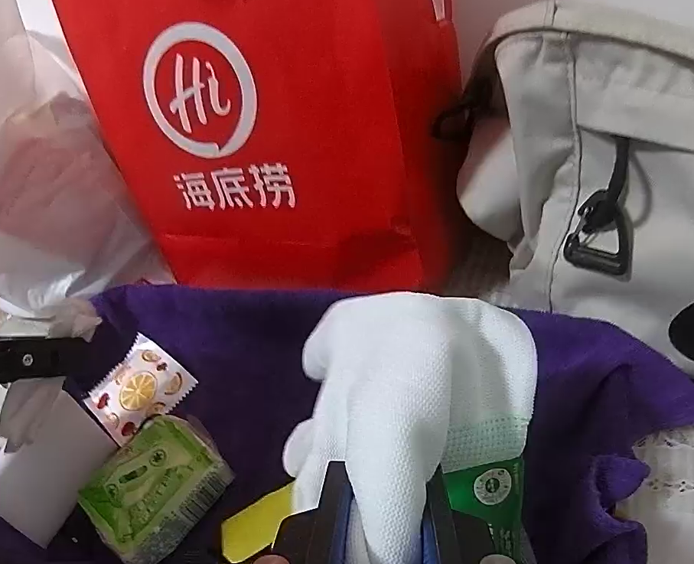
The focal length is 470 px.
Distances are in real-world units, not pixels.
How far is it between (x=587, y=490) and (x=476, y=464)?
57mm

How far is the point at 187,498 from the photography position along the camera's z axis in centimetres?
19.2

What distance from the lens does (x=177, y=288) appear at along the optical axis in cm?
30.9

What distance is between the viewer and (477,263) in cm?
31.7

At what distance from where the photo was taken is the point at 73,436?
0.720 ft

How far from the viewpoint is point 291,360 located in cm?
27.6

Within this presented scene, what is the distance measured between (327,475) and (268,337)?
0.186 m

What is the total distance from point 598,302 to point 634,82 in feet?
0.355

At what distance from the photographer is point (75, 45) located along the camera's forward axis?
0.854ft

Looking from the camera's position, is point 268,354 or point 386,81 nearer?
point 386,81

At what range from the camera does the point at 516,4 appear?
0.857 feet

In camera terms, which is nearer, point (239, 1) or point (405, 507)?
point (405, 507)

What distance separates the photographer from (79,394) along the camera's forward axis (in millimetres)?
277

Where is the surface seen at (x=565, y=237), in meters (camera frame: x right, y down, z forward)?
(0.104, -0.024, 0.210)

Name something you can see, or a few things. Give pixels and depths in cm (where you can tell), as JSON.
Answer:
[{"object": "white cloth glove", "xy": [421, 372], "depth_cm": 11.0}, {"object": "tissue", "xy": [73, 320]}, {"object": "purple towel", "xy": [604, 387], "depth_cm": 17.9}, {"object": "white block", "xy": [38, 471], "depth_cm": 19.7}, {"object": "green packet", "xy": [153, 487], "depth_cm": 19.4}]

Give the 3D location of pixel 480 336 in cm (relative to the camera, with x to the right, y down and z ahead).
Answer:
(3.7, 1.4, 12.5)

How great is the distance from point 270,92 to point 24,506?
25.3cm

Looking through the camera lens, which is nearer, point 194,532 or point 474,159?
point 194,532
